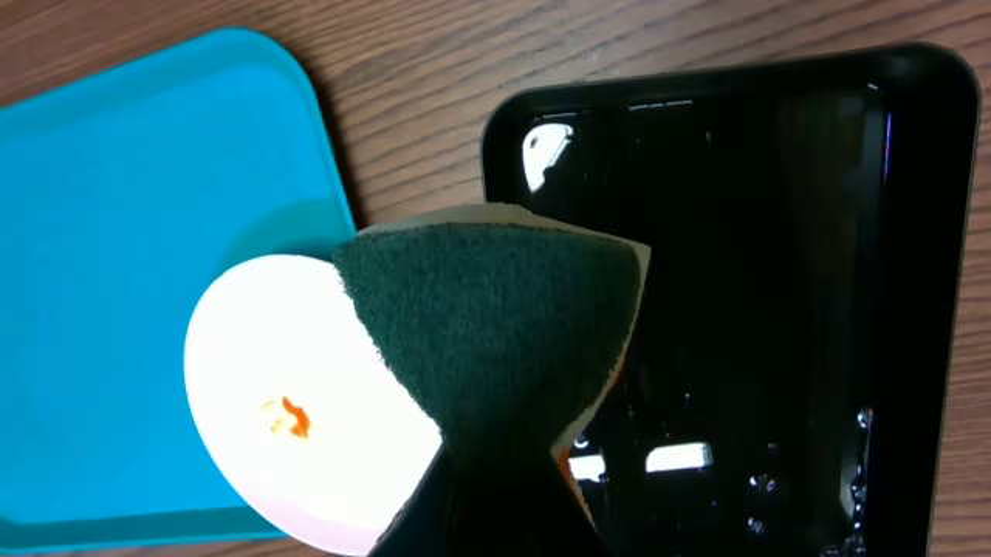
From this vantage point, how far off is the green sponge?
7.1 centimeters
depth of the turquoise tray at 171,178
30.4 centimeters
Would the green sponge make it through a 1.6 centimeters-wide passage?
no
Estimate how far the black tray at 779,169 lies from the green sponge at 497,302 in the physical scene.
21.7 centimeters
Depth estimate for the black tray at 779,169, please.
23.3 centimeters
